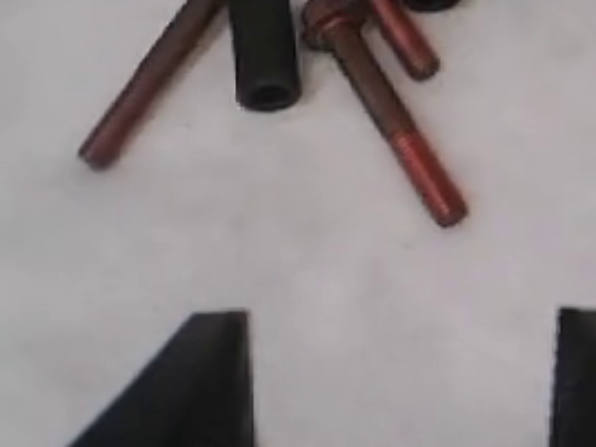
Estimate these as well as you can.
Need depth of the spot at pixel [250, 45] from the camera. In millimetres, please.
286
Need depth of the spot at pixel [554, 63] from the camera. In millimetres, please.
279
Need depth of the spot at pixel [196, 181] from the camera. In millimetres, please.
293
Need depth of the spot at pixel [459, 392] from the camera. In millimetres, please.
257
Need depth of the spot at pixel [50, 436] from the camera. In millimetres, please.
279
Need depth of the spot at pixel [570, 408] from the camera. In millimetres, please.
109
